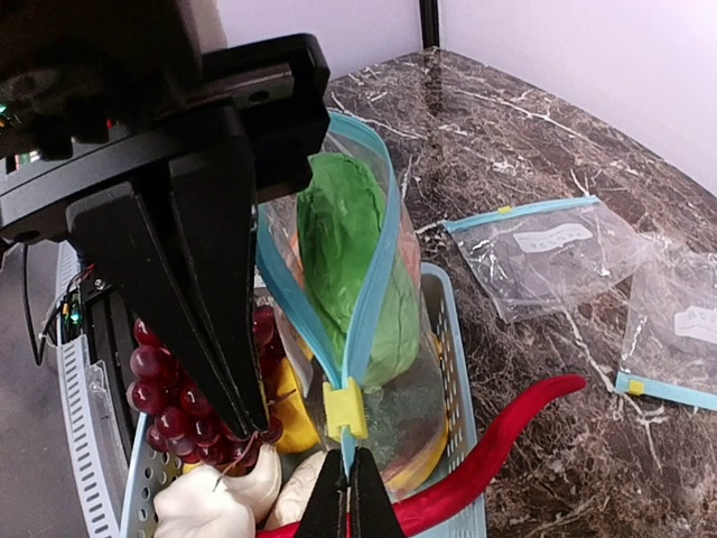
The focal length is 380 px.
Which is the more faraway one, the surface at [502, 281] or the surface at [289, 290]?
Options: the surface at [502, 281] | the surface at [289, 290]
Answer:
the surface at [502, 281]
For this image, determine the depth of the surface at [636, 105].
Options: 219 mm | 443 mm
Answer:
443 mm
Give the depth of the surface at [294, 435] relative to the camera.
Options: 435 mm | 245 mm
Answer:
245 mm
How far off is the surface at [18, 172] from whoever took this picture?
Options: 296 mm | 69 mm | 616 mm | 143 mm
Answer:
69 mm
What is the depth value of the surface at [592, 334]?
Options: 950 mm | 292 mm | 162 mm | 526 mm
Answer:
292 mm
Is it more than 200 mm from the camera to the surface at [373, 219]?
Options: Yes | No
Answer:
No
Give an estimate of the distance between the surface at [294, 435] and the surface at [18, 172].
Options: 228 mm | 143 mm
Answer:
228 mm
